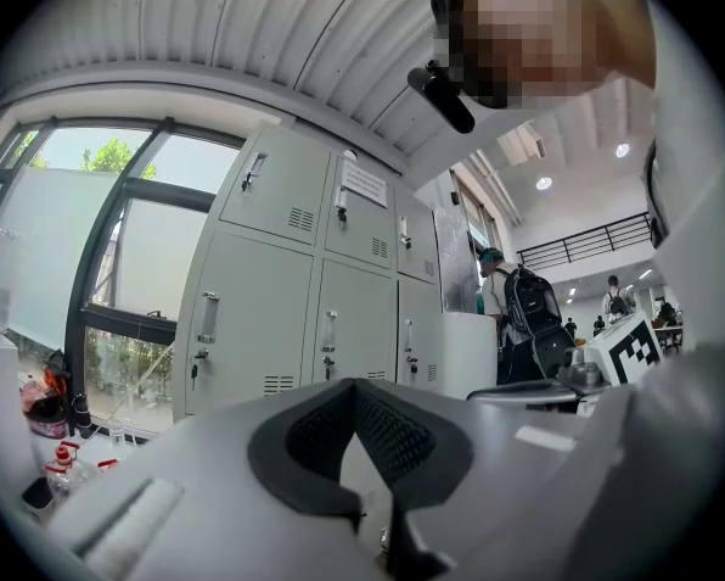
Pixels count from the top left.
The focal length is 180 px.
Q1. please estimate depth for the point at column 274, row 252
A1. 0.434 meters

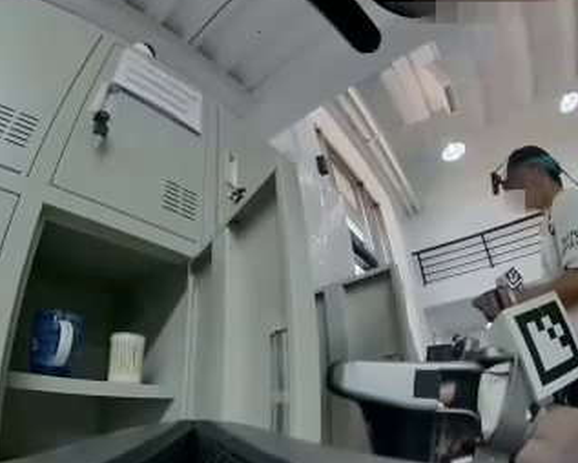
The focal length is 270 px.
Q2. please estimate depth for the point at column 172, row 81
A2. 0.585 meters

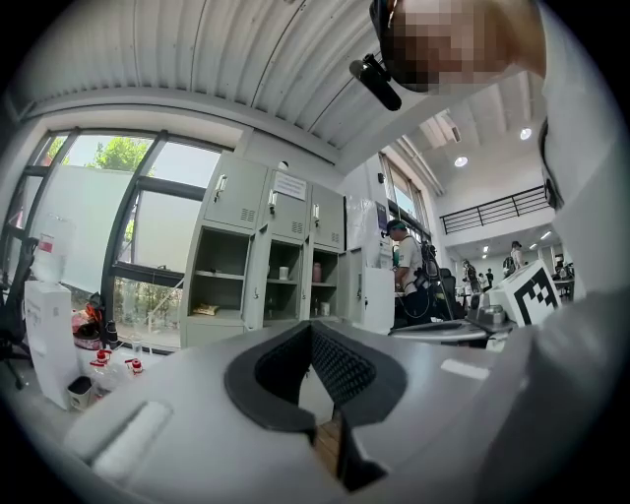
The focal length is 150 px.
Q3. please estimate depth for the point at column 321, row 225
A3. 0.982 meters

